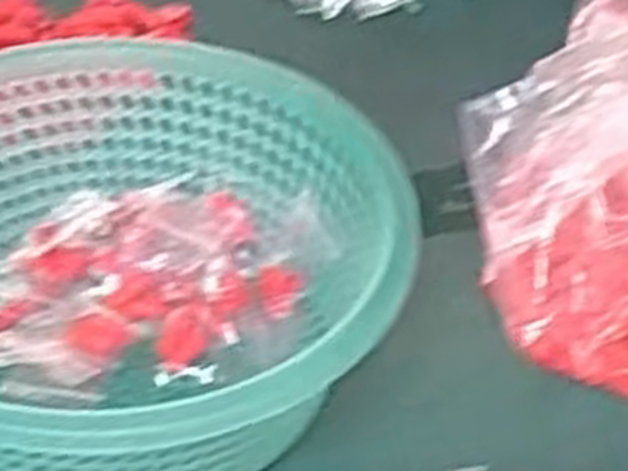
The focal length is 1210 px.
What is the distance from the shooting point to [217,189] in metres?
0.68

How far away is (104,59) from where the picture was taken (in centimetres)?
65.6

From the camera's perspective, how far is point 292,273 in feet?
2.11

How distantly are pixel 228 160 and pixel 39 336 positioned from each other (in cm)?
14.9

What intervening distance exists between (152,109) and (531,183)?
209mm

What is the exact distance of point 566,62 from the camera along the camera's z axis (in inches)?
27.74

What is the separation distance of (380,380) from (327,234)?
0.09 metres

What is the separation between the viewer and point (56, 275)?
0.65 metres

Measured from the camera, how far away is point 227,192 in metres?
0.67

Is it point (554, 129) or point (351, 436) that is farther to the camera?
point (554, 129)

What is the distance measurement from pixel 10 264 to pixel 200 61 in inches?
5.90

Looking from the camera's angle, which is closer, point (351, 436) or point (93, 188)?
point (351, 436)

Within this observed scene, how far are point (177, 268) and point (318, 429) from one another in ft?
0.41

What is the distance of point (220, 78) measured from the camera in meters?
0.66

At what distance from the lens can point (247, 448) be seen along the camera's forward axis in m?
0.55

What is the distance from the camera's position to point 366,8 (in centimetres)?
92.5

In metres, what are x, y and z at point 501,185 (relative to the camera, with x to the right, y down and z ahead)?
(0.102, -0.027, 0.665)

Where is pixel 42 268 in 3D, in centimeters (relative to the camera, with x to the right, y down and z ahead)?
(-14.5, 1.8, 64.4)

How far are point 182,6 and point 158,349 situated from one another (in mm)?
345

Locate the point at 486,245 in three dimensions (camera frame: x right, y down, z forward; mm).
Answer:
(95, 6, 671)
